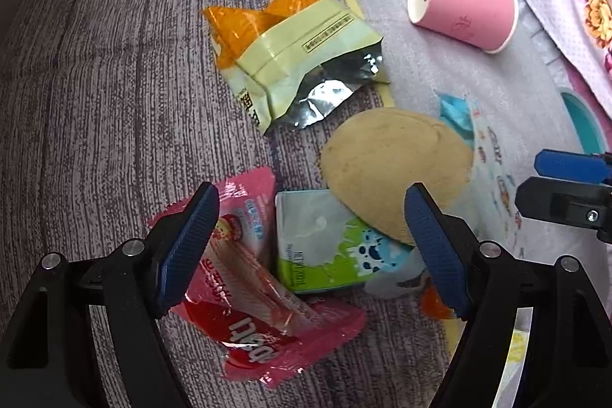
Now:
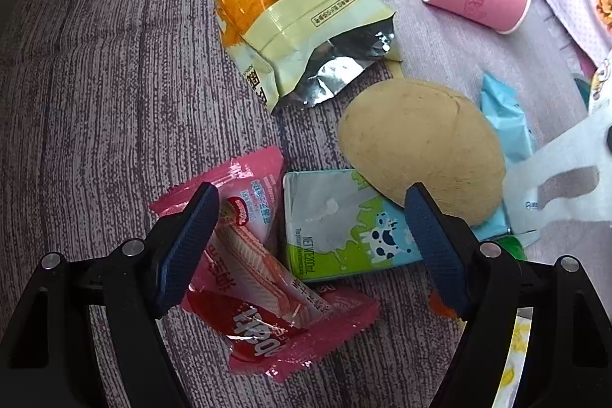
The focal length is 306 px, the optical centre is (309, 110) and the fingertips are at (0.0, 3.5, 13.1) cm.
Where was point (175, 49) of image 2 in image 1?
[171, 70]
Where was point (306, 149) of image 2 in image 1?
[296, 169]
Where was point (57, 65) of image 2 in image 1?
[56, 81]
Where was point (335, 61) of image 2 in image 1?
[325, 84]
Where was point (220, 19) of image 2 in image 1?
[215, 42]
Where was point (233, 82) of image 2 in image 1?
[227, 104]
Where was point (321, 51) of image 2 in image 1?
[312, 75]
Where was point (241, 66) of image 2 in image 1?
[235, 88]
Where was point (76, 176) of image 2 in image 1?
[75, 192]
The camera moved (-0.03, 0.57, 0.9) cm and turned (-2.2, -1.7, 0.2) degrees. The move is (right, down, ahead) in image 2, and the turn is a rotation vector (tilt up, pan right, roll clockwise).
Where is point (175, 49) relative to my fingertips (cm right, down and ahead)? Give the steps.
Match in image 1: (171, 70)
Lens distortion: too large to triangulate
Depth by eye ≈ 18.9 cm
Right of the camera ≈ -9.0 cm
Down from the camera ≈ -4.1 cm
From the fingertips = (right, down, depth) - fingertips = (-9.0, -4.1, 18.9) - (0.0, 3.5, 13.1) = (-9.0, -7.6, 5.8) cm
Would closing now pinch that exact spot? no
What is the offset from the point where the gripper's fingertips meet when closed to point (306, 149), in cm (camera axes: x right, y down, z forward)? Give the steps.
Match in image 1: (296, 169)
Lens distortion: small
Without the rotation = (296, 169) rotated by (2.2, 1.7, -0.2) degrees = (305, 157)
Disparity in y = 157 - 149 = 8 px, too small to triangulate
Depth by eye ≈ 17.8 cm
Right of the camera = (x - centre x) * depth / focal length = (306 - 309) * 17.8 / 306 = -0.2 cm
Down from the camera = (y - centre y) * depth / focal length = (149 - 110) * 17.8 / 306 = 2.3 cm
From the fingertips = (right, down, depth) - fingertips = (-0.2, 2.3, 17.8) - (0.0, 3.5, 13.1) = (-0.2, -1.2, 4.7) cm
Would closing now pinch that exact spot? no
